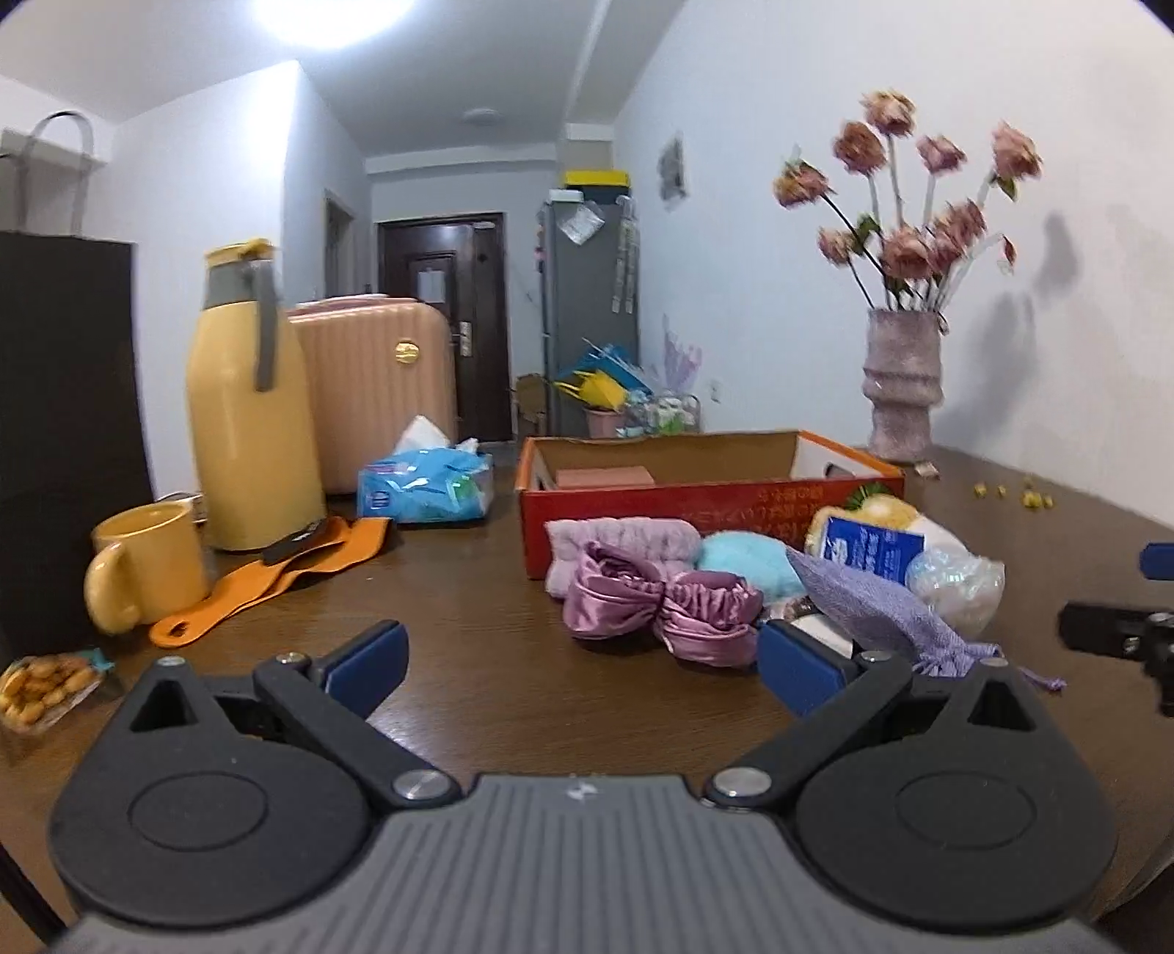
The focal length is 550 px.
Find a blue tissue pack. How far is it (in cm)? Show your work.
Location: (426, 489)
Edge pixels: (357, 485), (492, 485)
Size in pixels = 492 - 357 = 135 px
True size ≈ 14.2 cm
Depth = focal length × true size / size in pixels = 550 × 14.2 / 135 = 57.9 cm
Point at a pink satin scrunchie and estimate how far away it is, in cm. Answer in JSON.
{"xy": [661, 606], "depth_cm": 31.6}
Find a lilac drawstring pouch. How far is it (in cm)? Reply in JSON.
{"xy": [874, 610], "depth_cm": 24.7}
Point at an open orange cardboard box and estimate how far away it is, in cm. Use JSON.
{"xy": [705, 500], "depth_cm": 40.5}
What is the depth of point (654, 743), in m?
0.237
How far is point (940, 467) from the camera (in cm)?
72.0
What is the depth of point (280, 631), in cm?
33.4
